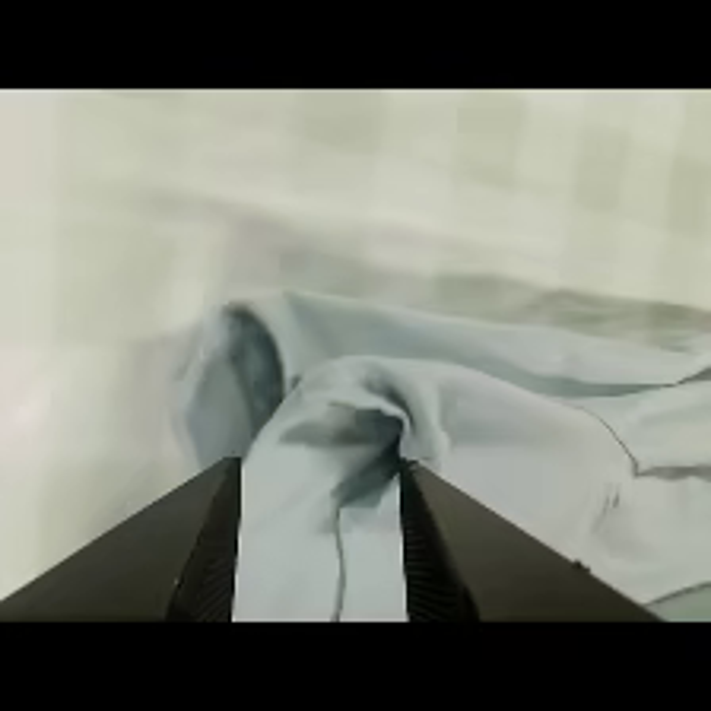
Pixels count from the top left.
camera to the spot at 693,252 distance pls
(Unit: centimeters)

41.6 cm

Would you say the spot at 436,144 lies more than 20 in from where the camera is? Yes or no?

no

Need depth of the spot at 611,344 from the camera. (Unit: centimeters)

38.9 cm

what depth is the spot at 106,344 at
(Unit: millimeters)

240 mm

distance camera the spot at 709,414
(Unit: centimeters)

44.3 cm

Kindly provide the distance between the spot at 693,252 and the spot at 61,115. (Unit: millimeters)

337 mm

